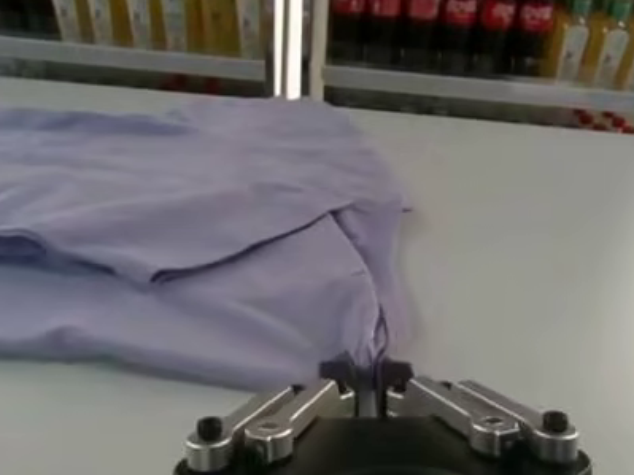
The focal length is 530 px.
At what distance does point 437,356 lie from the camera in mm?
249

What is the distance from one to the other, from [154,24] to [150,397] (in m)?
0.994

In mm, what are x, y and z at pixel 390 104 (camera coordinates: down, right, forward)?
(-312, 173, 1239)

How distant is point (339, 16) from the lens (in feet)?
3.293

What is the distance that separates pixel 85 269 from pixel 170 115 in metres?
0.263

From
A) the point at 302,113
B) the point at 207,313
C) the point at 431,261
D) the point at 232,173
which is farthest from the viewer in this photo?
the point at 302,113

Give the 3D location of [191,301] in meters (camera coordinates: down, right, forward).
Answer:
(0.033, -0.065, 0.277)

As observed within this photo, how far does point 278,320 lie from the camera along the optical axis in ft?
0.884

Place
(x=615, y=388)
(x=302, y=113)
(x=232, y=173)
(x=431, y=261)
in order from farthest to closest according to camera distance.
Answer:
(x=302, y=113) > (x=232, y=173) > (x=431, y=261) > (x=615, y=388)

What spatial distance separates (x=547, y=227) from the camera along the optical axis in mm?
366

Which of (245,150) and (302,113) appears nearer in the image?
(245,150)

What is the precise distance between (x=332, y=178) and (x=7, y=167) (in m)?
0.235

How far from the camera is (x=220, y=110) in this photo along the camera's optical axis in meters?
0.536

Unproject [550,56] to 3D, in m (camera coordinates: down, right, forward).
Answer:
(-0.348, 0.449, 0.994)

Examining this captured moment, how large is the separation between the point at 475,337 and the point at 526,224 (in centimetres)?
14.0

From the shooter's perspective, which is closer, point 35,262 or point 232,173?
point 35,262

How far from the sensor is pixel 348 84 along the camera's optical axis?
1.044 meters

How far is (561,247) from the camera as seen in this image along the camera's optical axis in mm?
342

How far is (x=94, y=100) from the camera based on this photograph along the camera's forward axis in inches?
21.66

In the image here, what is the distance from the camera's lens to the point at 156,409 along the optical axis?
224 millimetres

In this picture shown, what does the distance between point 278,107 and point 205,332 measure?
0.335 m

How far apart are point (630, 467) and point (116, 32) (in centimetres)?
113.3

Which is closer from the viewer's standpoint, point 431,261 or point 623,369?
point 623,369
